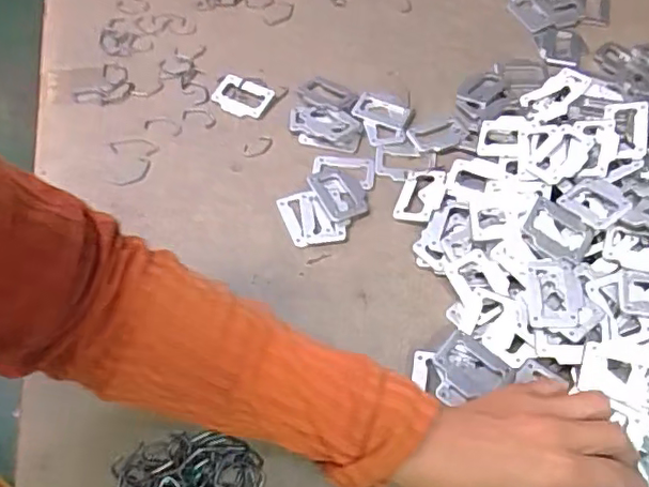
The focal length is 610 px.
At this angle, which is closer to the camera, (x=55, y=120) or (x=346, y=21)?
(x=55, y=120)

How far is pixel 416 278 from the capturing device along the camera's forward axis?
0.463 m

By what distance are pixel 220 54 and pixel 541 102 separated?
308mm

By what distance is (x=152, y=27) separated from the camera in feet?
2.112

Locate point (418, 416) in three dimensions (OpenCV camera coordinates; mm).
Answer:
(50, 92, 317)

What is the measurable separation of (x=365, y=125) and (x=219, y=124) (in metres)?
0.129

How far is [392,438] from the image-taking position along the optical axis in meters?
0.306

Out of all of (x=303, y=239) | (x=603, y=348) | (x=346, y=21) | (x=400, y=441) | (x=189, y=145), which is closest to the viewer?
(x=400, y=441)

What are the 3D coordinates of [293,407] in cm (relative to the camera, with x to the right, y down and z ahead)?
(-1.5, 8.5, 32.0)

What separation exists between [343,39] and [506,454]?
47.2cm

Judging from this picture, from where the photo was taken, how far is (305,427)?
1.053 ft

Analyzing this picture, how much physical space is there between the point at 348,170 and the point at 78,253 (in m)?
0.270

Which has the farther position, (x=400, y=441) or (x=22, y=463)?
(x=22, y=463)

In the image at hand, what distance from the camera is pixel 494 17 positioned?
25.21 inches

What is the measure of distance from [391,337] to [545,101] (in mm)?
282

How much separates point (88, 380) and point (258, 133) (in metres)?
0.277

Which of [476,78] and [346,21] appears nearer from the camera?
[476,78]

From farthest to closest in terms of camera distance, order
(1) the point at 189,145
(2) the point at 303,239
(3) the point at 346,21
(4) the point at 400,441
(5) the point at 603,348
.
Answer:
1. (3) the point at 346,21
2. (1) the point at 189,145
3. (2) the point at 303,239
4. (5) the point at 603,348
5. (4) the point at 400,441

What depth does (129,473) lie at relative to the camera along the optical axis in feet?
1.297

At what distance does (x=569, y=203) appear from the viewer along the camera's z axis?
0.451 m

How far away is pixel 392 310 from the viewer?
1.467 feet

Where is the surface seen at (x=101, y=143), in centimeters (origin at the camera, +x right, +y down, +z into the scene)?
(-18.6, -8.3, 55.5)

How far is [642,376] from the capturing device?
0.370 metres
